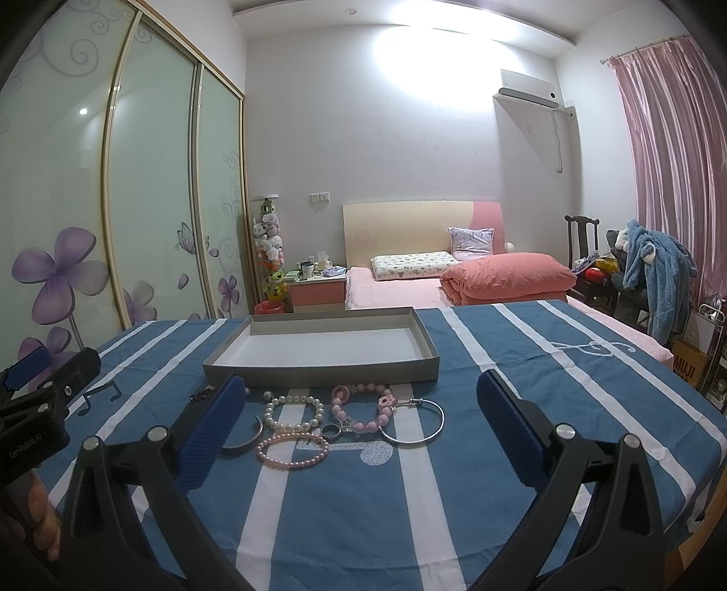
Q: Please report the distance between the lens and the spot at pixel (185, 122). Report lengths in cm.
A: It's 122.5 cm away.
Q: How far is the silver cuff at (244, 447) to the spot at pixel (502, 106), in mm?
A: That's roughly 3148 mm.
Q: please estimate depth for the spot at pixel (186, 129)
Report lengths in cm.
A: Roughly 125.8 cm.
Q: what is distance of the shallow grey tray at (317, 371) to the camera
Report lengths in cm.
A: Maybe 33.1 cm.
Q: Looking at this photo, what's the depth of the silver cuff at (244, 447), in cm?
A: 23.8 cm from the camera.
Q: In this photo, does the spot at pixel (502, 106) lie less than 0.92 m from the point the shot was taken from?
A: No.
